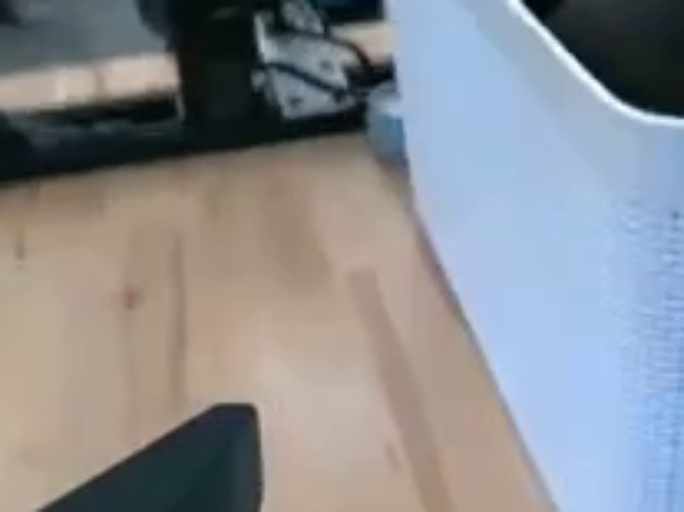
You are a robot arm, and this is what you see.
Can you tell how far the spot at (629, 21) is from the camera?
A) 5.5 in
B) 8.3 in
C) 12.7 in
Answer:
C
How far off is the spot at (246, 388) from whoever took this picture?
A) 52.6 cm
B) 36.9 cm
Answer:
A
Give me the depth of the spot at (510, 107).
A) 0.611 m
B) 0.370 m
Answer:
B
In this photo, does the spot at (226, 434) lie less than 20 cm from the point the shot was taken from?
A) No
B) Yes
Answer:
B
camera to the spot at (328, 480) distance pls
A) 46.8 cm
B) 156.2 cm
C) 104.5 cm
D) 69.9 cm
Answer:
A
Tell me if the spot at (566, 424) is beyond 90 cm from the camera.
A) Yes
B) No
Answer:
B
